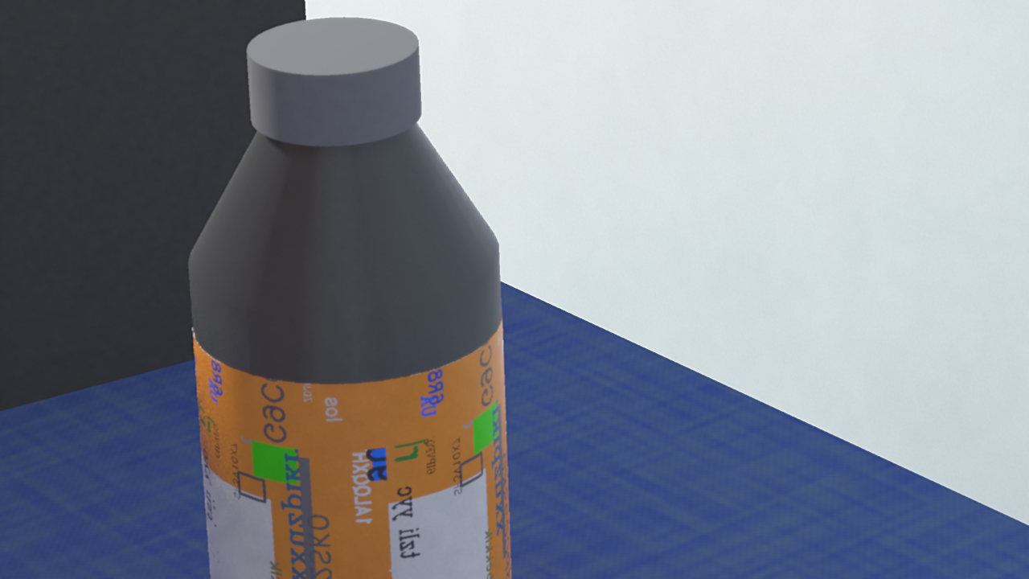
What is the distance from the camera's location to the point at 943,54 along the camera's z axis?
3.301ft

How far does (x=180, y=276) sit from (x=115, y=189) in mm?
28

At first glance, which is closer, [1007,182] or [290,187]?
[290,187]

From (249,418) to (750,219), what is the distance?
483 mm

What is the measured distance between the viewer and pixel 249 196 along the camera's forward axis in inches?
24.53

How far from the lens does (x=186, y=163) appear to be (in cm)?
79.7

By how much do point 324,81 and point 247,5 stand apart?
186 mm

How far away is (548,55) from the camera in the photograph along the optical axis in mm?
1151

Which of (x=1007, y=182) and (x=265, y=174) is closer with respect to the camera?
(x=265, y=174)

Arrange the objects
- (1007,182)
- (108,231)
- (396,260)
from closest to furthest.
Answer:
(396,260) → (108,231) → (1007,182)

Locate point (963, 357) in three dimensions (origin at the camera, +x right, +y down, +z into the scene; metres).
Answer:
(0.130, 0.020, 1.035)

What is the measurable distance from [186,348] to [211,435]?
0.18 meters

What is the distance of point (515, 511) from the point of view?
741mm

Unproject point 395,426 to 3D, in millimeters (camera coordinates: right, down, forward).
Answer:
(-21, 24, 624)

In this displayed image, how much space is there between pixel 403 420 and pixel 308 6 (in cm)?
64.4

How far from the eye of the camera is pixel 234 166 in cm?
80.4

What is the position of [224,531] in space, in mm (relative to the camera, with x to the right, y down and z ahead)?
(-52, 44, 644)

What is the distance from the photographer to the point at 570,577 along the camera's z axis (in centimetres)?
71.4

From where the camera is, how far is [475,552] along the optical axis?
644mm

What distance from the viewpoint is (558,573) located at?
28.16 inches

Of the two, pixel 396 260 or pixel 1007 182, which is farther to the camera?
pixel 1007 182

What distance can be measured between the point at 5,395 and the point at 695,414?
15.3 centimetres

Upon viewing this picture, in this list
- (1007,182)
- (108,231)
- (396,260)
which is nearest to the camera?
(396,260)
